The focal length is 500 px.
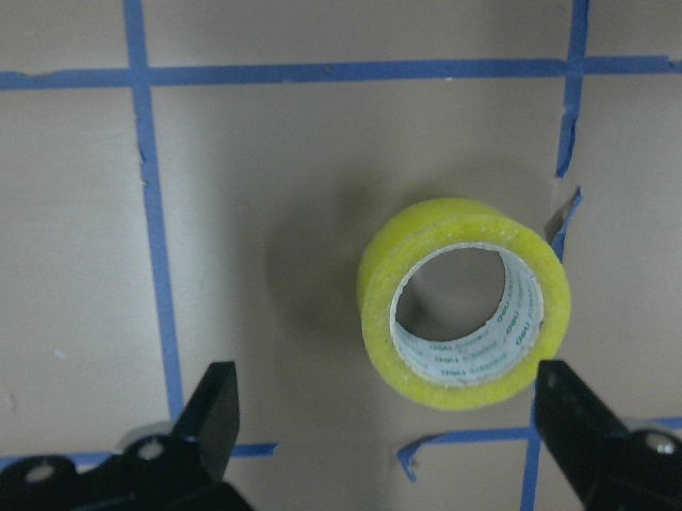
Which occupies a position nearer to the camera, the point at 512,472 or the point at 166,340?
the point at 166,340

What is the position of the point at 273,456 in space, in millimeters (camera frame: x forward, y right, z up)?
(335, -51, -136)

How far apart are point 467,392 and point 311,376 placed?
0.101m

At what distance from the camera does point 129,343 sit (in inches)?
12.09

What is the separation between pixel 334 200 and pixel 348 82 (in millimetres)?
66

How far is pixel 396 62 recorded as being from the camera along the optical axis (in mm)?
270

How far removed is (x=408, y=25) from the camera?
10.43 inches

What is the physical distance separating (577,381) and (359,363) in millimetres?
202

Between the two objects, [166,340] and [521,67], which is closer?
[521,67]

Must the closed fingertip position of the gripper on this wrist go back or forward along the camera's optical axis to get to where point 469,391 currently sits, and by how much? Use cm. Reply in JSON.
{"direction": "forward", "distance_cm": 11.1}

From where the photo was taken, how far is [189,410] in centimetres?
11.6

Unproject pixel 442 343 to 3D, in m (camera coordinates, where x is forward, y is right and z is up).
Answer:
(0.319, 0.060, -0.057)

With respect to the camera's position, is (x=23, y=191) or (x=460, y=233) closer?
(x=460, y=233)

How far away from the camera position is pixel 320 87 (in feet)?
0.891

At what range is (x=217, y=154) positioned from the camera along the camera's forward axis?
0.913 feet

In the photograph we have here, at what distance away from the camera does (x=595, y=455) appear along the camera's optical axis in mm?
109

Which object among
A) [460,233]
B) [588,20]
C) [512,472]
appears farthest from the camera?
[512,472]

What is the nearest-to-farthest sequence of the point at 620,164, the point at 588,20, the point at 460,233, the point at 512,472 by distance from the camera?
the point at 460,233 → the point at 588,20 → the point at 620,164 → the point at 512,472

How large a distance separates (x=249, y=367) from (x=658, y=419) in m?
0.281

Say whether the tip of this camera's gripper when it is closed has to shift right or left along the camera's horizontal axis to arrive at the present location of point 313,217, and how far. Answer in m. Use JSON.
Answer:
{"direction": "left", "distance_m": 0.032}

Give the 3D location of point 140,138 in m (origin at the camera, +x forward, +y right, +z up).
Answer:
(0.274, -0.115, 0.063)

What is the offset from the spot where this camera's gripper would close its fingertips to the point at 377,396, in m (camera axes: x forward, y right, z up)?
(0.168, 0.007, -0.055)

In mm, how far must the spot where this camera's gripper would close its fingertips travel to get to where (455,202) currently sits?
142

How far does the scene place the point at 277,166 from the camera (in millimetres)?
282

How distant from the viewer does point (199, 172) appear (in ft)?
0.921

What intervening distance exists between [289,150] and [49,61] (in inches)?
5.22

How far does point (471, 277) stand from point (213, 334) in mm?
163
